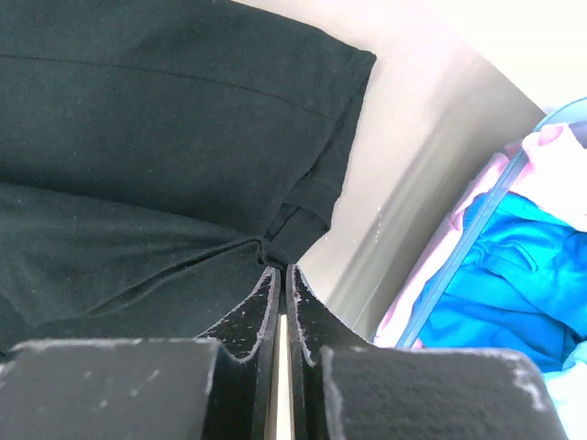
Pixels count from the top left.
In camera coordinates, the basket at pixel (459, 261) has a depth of 0.221 meters.
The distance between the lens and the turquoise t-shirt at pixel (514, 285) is 0.259 meters.
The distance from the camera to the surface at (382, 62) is 0.265 meters.
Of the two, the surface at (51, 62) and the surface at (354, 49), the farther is the surface at (354, 49).
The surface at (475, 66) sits 0.285 meters from the camera.
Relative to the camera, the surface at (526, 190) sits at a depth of 0.245 meters.
